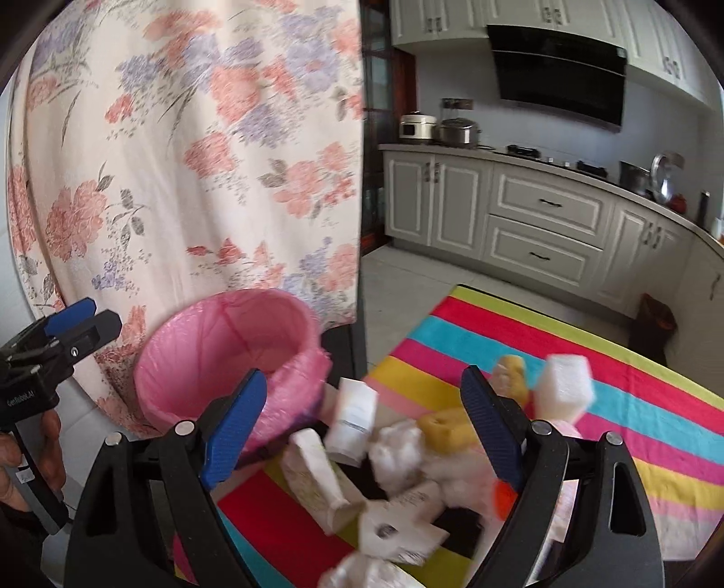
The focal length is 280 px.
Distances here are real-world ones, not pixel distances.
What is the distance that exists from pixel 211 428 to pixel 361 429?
0.695ft

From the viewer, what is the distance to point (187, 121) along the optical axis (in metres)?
0.27

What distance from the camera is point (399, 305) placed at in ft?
5.01

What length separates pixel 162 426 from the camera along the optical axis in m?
0.20

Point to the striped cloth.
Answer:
(634, 398)

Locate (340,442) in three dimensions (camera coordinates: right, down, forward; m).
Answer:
(-0.022, 0.137, 0.239)

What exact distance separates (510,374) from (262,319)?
0.35 meters

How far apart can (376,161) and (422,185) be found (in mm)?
561

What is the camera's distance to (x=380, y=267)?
6.272 ft

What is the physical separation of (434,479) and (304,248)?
47.5 centimetres

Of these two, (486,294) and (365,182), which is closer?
(486,294)

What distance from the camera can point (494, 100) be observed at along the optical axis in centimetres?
149.3

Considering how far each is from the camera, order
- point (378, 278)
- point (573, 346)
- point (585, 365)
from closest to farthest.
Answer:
point (585, 365) < point (573, 346) < point (378, 278)

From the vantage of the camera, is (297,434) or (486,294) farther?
(486,294)

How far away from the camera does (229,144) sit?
34.2 cm

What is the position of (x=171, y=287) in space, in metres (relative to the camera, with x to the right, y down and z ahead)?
(-0.307, -0.017, 0.369)

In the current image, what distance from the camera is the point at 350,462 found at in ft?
0.78

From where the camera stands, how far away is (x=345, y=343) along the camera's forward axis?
81.7 cm
